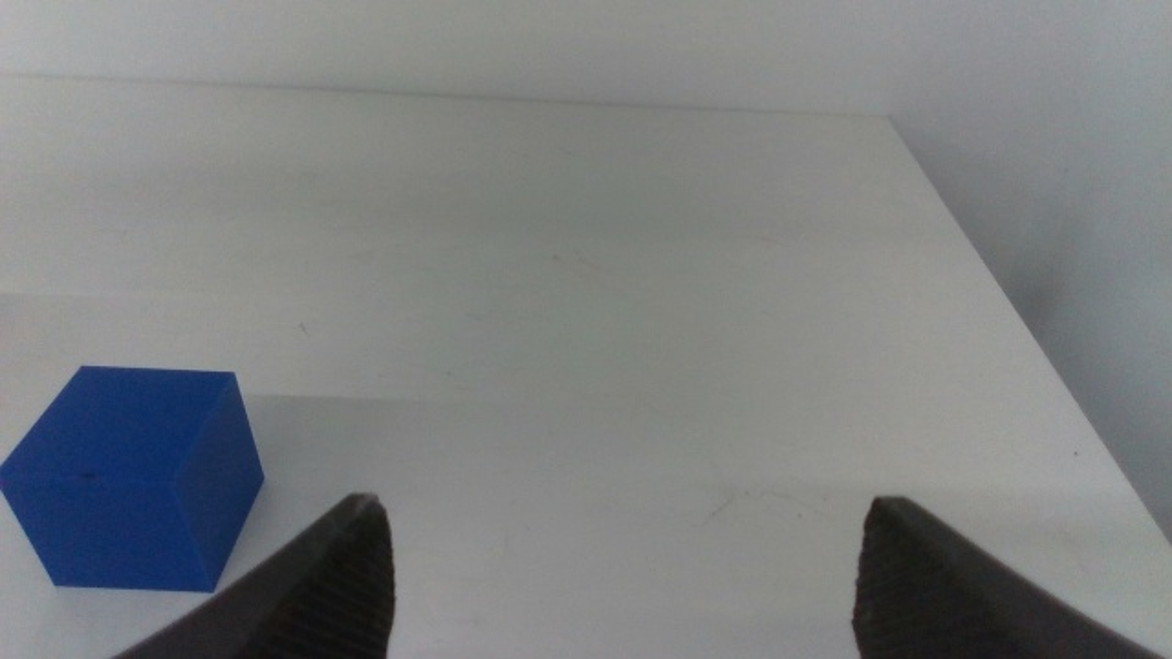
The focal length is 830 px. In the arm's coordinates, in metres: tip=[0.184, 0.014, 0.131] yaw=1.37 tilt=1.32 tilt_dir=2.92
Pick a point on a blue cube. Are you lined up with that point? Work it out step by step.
Blue cube: at (132, 476)
Going straight down, the gripper lands: below the picture
Error right in the picture ≈ -0.132 m
Error up in the picture ≈ 0.093 m
Picture right, in the arm's axes = (cos(yaw), sin(yaw)) = (cos(1.37), sin(1.37)) = (0.199, 0.980)
Picture up, in the arm's axes = (-sin(yaw), cos(yaw)) = (-0.980, 0.199)
Move = error right × picture right + error up × picture up = -0.132 × (0.199, 0.980) + 0.093 × (-0.980, 0.199) = (-0.117, -0.111) m
New position = tip + move = (0.184, 0.014) + (-0.117, -0.111) = (0.067, -0.097) m
Length of the move = √((-0.117)² + (-0.111)²) = 0.161 m
Lined up (within 0.02 m)? 0.161 ≥ 0.02, so no
